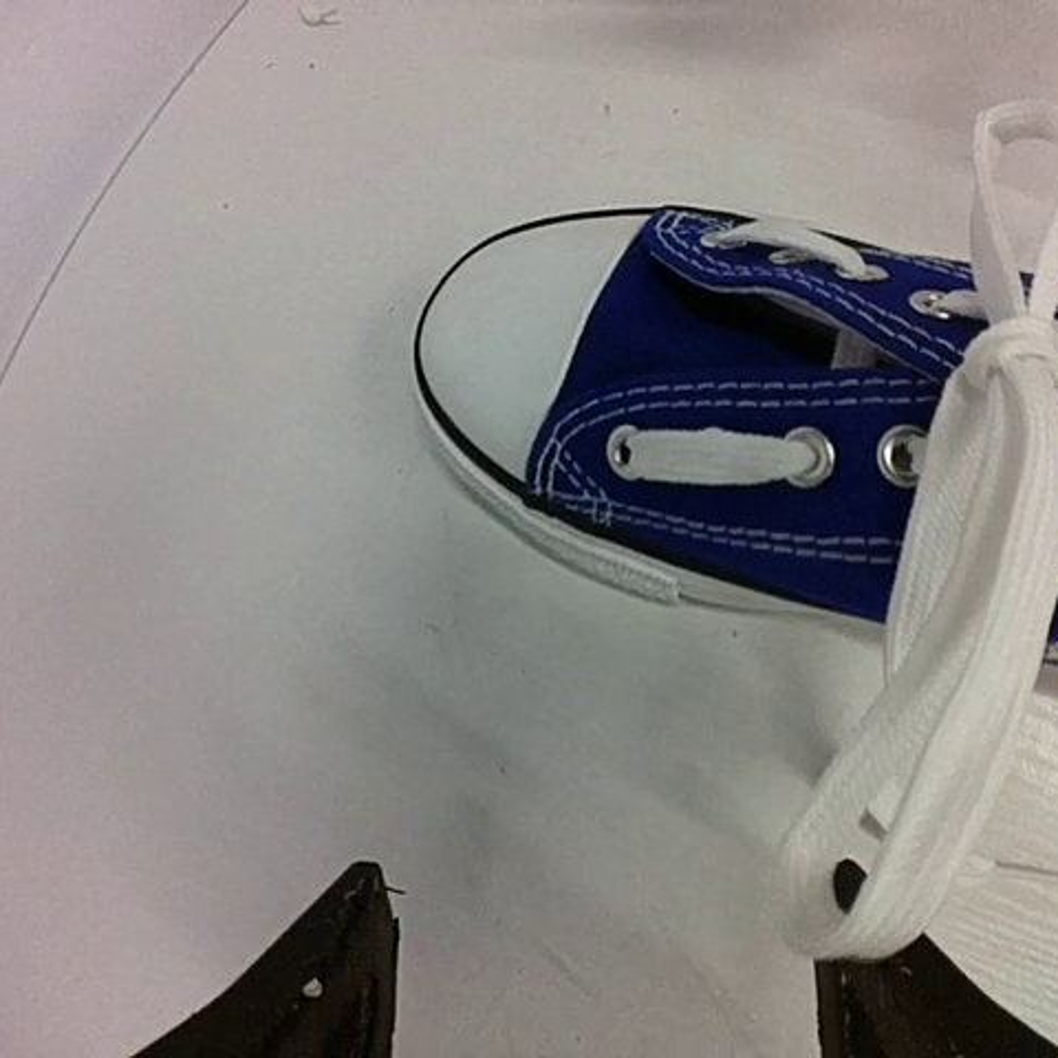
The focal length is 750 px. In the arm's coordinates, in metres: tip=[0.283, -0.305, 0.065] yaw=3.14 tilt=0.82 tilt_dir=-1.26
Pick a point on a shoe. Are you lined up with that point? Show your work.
Shoe: pixel (1010, 468)
Spot straight below the gripper: (711, 843)
Gap right in the image ≈ 0.055 m
Gap up in the image ≈ 0.050 m
Image right, in the arm's axes = (cos(yaw), sin(yaw)) = (cos(3.14), sin(3.14)) = (-1.000, 0.002)
Image up, in the arm's axes = (-sin(yaw), cos(yaw)) = (-0.002, -1.000)
Move = gap right × image right + gap up × image up = 0.055 × (-1.000, 0.002) + 0.050 × (-0.002, -1.000) = (-0.055, -0.050) m
Target = tip + move = (0.283, -0.305) + (-0.055, -0.050) = (0.228, -0.355) m
Distance to move = √((-0.055)² + (-0.050)²) = 0.074 m
Lined up (within 0.02 m)? 0.074 ≥ 0.02, so no
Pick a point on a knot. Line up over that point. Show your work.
Knot: pixel (1015, 340)
Spot straight below the gripper: (711, 843)
Gap right in the image ≈ 0.061 m
Gap up in the image ≈ 0.071 m
Image right, in the arm's axes = (cos(yaw), sin(yaw)) = (cos(3.14), sin(3.14)) = (-1.000, 0.002)
Image up, in the arm's axes = (-sin(yaw), cos(yaw)) = (-0.002, -1.000)
Move = gap right × image right + gap up × image up = 0.061 × (-1.000, 0.002) + 0.071 × (-0.002, -1.000) = (-0.061, -0.071) m
Target = tip + move = (0.283, -0.305) + (-0.061, -0.071) = (0.222, -0.376) m
Distance to move = √((-0.061)² + (-0.071)²) = 0.094 m
Lined up before the move (within 0.02 m)? 0.094 ≥ 0.02, so no
